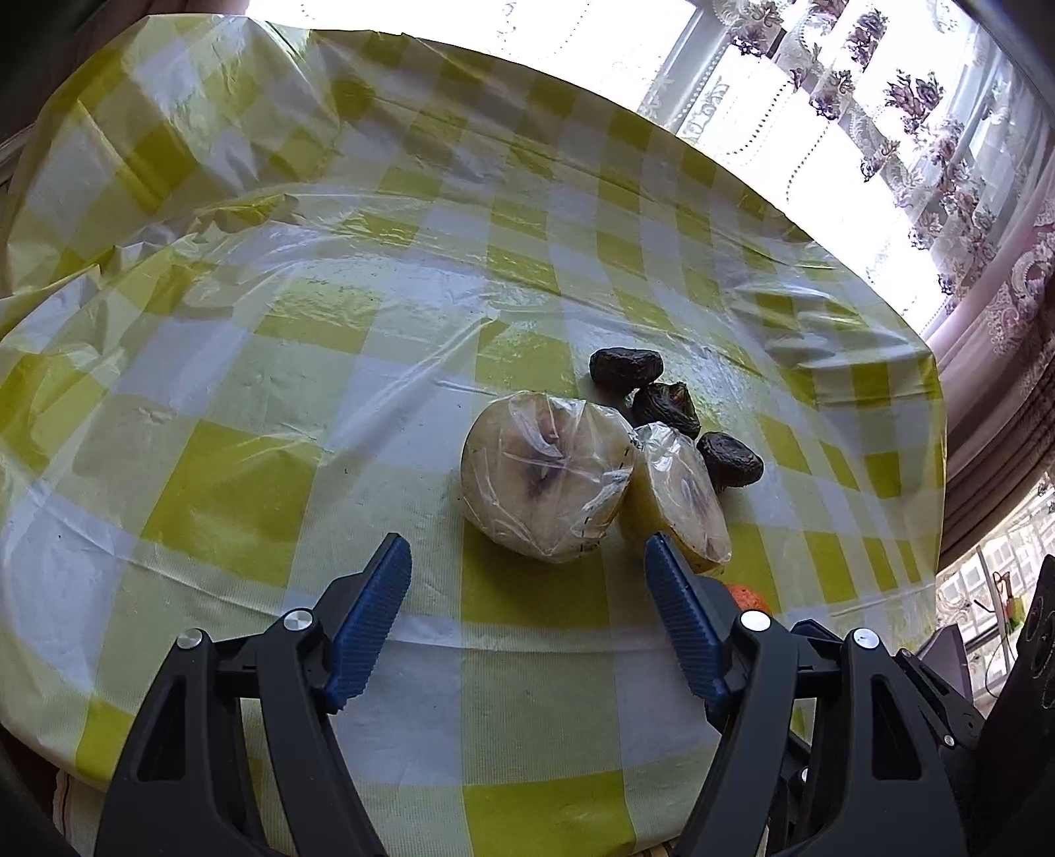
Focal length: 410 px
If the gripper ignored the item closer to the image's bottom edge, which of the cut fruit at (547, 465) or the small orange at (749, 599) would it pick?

the cut fruit

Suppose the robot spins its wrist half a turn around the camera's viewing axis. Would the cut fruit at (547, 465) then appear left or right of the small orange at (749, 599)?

right

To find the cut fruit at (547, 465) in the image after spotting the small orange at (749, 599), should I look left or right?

left

